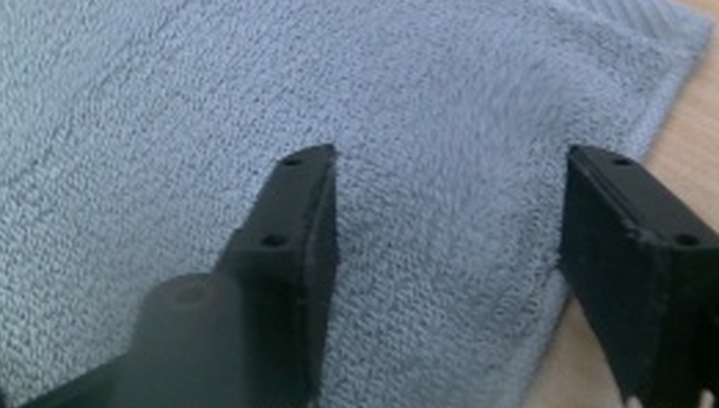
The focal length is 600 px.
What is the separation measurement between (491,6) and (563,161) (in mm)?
46

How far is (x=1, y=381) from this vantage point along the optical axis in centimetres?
10.3

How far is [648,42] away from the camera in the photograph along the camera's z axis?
0.383 ft

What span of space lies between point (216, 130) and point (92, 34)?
0.05m

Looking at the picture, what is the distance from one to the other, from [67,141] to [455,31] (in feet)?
0.29

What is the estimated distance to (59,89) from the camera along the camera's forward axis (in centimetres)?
14.3

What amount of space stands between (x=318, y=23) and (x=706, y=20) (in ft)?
0.30

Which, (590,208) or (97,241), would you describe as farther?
(97,241)

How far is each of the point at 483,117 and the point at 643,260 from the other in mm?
51

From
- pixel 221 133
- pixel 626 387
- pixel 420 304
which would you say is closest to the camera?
pixel 626 387

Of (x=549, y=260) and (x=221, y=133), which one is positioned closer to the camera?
(x=549, y=260)

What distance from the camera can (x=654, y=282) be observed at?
0.219 ft

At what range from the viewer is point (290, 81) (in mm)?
132

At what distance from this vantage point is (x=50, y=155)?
13.1 cm

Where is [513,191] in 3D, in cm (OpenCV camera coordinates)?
(2.7, -0.2, 10.2)

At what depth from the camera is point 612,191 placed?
0.08 metres

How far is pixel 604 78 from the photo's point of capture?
0.11 metres

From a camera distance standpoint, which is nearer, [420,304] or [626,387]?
[626,387]

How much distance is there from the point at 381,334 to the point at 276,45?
0.07 metres

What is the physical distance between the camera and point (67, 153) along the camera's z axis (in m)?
0.13

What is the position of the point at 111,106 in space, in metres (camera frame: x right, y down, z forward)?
(-0.055, -0.022, 0.137)

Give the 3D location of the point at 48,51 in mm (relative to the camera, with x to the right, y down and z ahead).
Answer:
(-77, -38, 151)

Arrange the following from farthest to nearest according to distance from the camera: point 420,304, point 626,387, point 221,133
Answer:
point 221,133 → point 420,304 → point 626,387
